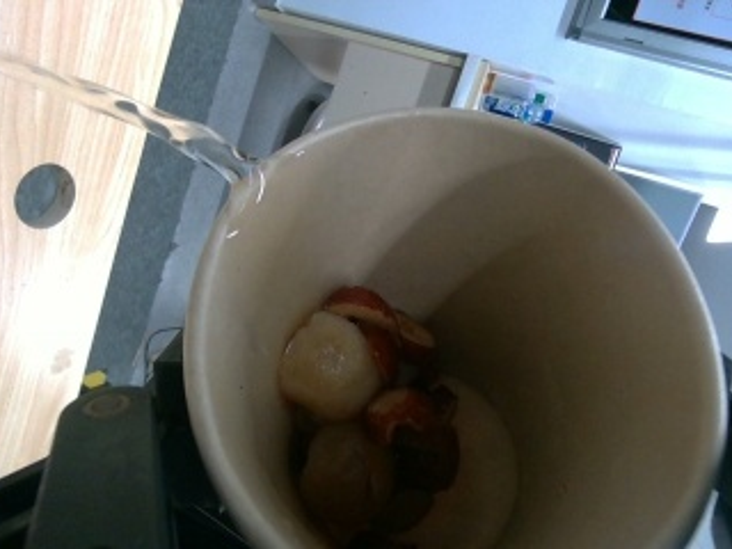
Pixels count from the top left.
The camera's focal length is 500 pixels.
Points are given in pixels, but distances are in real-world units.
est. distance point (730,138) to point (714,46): 25 cm.
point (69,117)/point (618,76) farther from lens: Point (618,76).
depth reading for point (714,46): 117 cm.
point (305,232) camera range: 10 cm.
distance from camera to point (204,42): 136 cm.
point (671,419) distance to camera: 7 cm.
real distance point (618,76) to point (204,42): 110 cm.
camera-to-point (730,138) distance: 127 cm.
